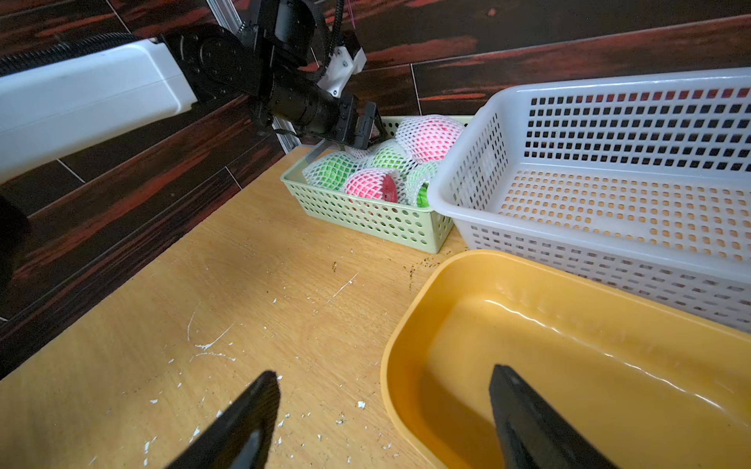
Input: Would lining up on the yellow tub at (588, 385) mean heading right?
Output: yes
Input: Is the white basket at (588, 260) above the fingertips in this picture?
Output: yes
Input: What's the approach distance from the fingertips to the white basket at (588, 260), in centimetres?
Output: approx. 12 cm
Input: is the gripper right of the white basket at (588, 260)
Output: no
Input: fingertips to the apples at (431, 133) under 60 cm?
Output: yes
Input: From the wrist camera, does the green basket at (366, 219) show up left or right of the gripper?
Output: left
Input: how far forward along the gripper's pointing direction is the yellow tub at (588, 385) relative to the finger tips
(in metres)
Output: approx. 0.08 m
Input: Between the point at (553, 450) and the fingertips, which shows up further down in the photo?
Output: the point at (553, 450)
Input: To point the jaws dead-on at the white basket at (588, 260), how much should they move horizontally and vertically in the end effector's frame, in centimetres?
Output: right: 17 cm, down: 3 cm
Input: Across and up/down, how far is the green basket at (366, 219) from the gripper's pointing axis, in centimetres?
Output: left: 2 cm, down: 7 cm
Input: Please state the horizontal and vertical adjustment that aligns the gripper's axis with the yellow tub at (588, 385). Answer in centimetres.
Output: right: 17 cm, down: 11 cm
